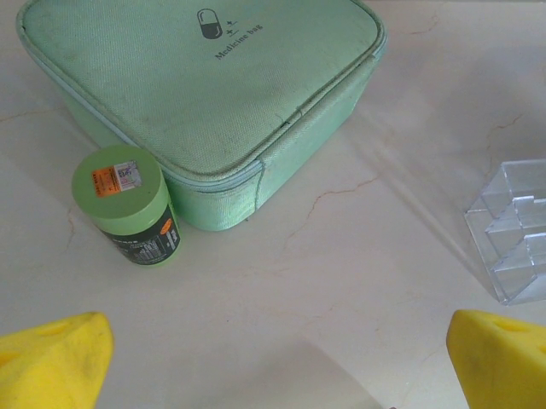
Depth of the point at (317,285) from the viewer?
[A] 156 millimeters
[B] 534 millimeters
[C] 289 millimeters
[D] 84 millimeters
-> C
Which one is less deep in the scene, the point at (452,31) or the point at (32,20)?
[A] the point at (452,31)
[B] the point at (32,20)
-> B
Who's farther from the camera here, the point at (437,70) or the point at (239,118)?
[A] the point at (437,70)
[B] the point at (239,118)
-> A
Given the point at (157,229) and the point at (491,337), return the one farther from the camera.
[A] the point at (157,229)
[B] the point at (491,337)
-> A
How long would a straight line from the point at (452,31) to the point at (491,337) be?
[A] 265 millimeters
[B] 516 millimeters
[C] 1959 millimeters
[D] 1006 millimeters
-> B
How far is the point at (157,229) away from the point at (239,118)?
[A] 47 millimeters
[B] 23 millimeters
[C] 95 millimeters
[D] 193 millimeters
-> C
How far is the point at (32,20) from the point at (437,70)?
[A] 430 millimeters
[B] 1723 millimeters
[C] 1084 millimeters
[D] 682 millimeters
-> A
